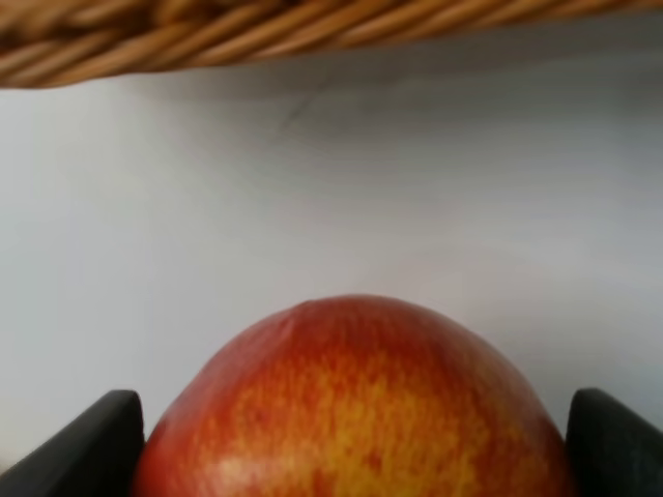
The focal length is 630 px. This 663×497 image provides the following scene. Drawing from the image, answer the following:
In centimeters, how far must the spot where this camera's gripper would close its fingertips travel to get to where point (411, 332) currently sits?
2.6

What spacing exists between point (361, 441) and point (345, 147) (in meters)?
0.117

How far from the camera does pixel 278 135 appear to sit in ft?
0.618

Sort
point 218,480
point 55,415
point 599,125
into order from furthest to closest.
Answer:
point 55,415
point 599,125
point 218,480

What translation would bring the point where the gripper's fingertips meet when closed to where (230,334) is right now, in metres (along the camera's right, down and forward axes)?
(-0.036, -0.002, 0.086)

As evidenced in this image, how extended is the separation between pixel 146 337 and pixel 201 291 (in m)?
0.025

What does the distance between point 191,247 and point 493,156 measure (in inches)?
3.82

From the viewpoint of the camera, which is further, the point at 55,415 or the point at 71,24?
the point at 55,415

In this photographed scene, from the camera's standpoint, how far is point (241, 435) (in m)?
0.088

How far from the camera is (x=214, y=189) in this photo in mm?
195

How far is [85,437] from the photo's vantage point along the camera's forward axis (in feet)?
0.316

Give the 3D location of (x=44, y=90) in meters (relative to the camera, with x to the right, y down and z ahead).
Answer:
(-0.087, -0.048, 0.191)

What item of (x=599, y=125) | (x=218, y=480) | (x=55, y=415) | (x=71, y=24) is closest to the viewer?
(x=218, y=480)

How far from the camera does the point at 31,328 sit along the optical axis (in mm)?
213

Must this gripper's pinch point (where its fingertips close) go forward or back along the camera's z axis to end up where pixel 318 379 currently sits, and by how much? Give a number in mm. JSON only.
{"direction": "back", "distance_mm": 28}

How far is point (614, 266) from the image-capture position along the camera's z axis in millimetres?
192

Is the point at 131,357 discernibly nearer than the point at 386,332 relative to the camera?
No

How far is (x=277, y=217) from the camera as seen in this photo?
0.195 metres

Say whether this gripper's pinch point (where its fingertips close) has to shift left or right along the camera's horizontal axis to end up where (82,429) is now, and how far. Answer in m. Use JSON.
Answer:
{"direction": "left", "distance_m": 0.042}

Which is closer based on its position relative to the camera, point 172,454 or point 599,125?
point 172,454

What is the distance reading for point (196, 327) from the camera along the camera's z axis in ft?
0.680

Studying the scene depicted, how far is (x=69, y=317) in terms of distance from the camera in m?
0.211

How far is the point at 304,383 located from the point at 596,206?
130mm

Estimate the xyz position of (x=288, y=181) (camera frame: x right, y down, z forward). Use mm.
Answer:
(-14, -21, 192)

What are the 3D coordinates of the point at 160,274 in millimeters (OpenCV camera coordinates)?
(-56, 8, 204)

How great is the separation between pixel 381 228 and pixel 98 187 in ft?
0.291
